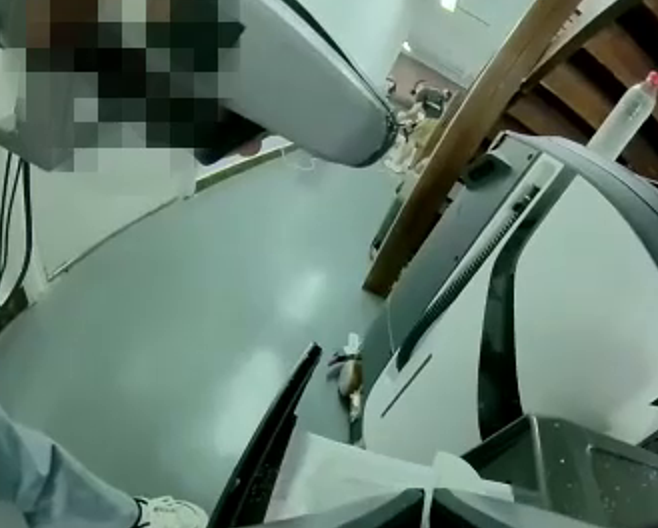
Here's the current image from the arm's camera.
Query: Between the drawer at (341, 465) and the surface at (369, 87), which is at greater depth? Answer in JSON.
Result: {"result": "drawer at (341, 465)"}
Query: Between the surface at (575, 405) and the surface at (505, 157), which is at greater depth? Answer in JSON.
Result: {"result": "surface at (505, 157)"}
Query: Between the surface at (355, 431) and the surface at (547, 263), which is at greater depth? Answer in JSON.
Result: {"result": "surface at (355, 431)"}
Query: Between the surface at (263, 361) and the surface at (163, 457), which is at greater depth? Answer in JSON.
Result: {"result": "surface at (263, 361)"}
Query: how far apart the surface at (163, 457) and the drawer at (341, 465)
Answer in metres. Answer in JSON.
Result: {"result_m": 0.906}
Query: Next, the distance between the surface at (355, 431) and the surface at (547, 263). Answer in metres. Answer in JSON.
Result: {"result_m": 0.782}
